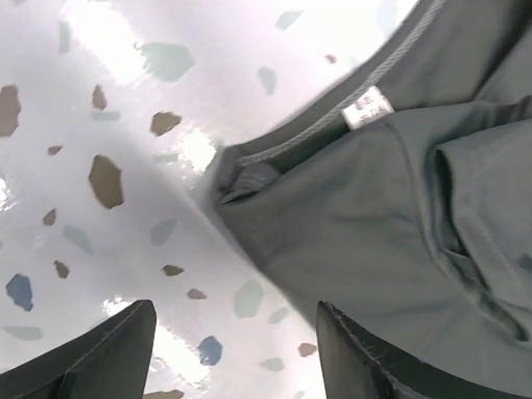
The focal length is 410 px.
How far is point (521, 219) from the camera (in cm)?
22.2
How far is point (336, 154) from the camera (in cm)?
17.9
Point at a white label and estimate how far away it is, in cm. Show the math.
Location: (370, 106)
Opposite edges: (361, 98), (372, 120)
Size in the image = √((372 − 361)² + (120 − 98)²) = 25 px
True size ≈ 1.2 cm
Depth = focal length × true size / size in the image = 410 × 1.2 / 25 = 19.7 cm
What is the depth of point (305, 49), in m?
0.173
